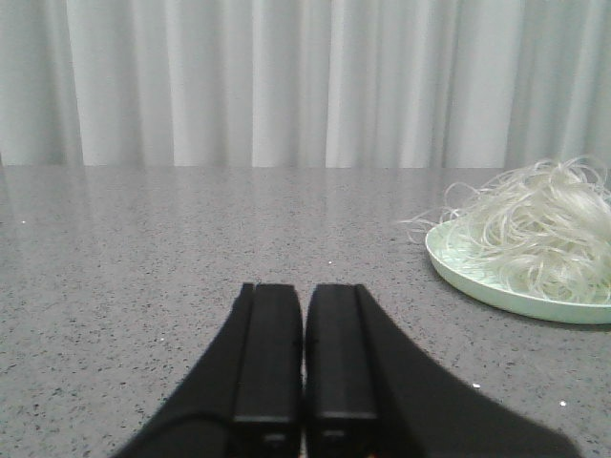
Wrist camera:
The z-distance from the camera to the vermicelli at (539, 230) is 35.2 centimeters.
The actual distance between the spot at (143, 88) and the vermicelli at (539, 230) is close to 64.1 centimeters.
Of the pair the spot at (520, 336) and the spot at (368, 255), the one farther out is the spot at (368, 255).
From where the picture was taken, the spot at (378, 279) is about 38.8 centimeters away.
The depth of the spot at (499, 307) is 33.6 centimeters.
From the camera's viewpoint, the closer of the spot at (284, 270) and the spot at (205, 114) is the spot at (284, 270).
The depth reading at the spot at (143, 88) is 76.8 centimeters.
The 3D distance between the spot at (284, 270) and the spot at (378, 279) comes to 8.0 centimeters.
